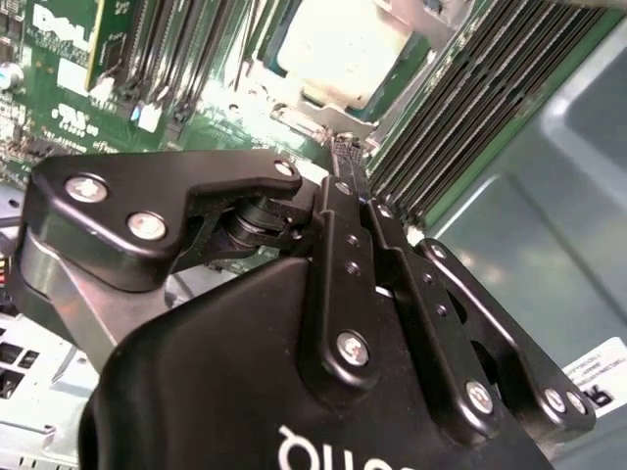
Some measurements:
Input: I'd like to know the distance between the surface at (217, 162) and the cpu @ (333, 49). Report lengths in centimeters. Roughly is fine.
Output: Approx. 8 centimeters.
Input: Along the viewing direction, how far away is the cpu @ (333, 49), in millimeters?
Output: Approx. 151 millimeters.
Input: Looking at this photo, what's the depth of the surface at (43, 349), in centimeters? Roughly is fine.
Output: Approx. 21 centimeters.
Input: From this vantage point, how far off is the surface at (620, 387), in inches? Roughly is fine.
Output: Approx. 4 inches.
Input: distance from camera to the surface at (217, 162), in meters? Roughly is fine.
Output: Approx. 0.10 meters.
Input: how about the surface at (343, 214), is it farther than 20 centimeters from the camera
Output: No.
